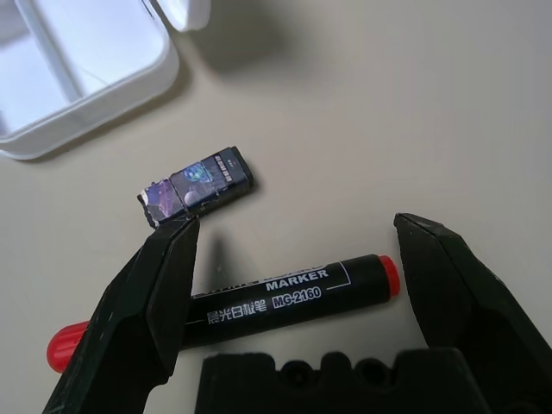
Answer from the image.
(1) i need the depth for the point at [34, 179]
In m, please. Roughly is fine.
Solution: about 0.13 m
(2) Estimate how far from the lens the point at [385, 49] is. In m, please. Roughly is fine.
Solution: about 0.15 m
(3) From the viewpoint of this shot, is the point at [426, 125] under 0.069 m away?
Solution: no
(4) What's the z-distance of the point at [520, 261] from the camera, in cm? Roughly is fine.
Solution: about 12 cm
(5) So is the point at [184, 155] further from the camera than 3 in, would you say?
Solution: yes
